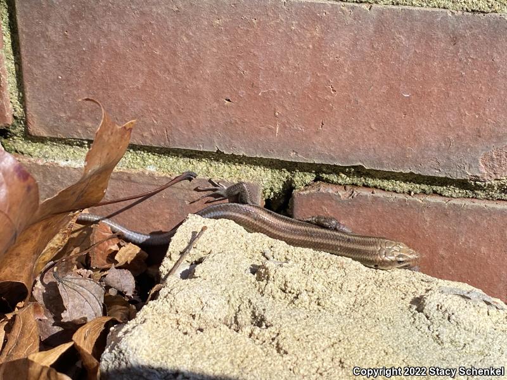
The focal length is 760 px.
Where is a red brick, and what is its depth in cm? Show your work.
Pixel: (124, 187)
Edge pixels: (21, 162), (259, 196)
Apparent size = √((259 − 21)² + (196 − 162)²) = 240 px
Real size ≈ 9.5 cm
Distance = focal length × real size ÷ apparent size = 760 × 9.5 ÷ 240 = 30.1 cm
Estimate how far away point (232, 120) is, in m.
0.285
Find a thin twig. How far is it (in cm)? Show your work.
Pixel: (186, 251)
Edge pixels: (168, 276), (205, 225)
Apparent size = √((205 − 168)² + (276 − 225)²) = 63 px
Real size ≈ 2.1 cm
Distance = focal length × real size ÷ apparent size = 760 × 2.1 ÷ 63 = 25.3 cm
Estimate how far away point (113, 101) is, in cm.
28.7
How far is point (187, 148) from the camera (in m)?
0.290
